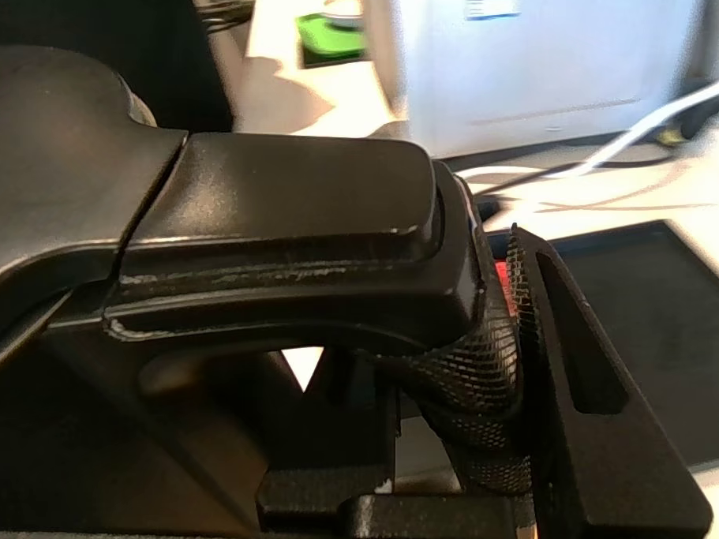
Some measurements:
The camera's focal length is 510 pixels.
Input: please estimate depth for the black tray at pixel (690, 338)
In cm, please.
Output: 39.9
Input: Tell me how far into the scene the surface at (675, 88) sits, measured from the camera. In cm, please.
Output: 59.2
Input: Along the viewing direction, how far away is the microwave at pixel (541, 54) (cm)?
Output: 54.3
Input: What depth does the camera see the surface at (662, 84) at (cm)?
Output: 58.7
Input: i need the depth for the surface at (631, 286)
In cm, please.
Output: 44.8
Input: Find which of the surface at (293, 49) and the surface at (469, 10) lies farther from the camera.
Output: surface at (293, 49)
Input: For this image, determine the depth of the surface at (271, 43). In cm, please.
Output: 113.2
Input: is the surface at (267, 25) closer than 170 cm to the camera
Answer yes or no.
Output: yes
